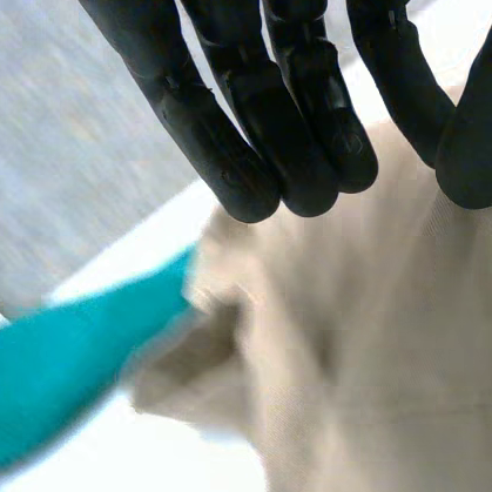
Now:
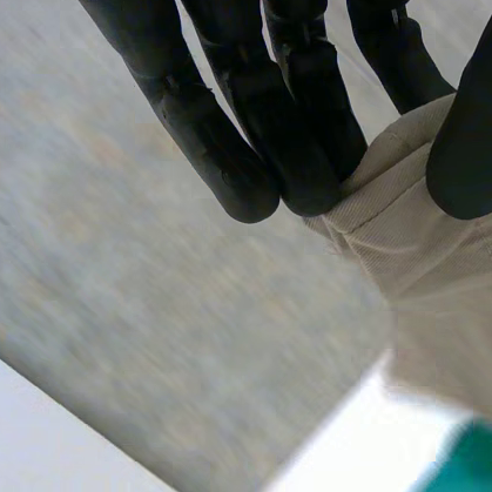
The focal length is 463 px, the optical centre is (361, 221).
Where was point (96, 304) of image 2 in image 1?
out of view
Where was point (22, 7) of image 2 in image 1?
out of view
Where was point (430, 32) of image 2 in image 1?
out of view
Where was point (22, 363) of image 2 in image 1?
out of view
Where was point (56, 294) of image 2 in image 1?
out of view
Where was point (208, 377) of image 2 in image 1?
[0, 184]
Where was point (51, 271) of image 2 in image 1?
out of view
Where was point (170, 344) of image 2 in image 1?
out of view
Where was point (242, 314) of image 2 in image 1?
[43, 128]
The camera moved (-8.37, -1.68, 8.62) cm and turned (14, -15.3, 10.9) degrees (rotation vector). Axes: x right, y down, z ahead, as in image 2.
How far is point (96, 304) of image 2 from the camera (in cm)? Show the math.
Same point in image 1: out of view, so can't triangulate
Estimated depth ~ 53.3 cm
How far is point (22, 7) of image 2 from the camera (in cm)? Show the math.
Same point in image 1: out of view, so can't triangulate
Estimated depth ~ 49.6 cm
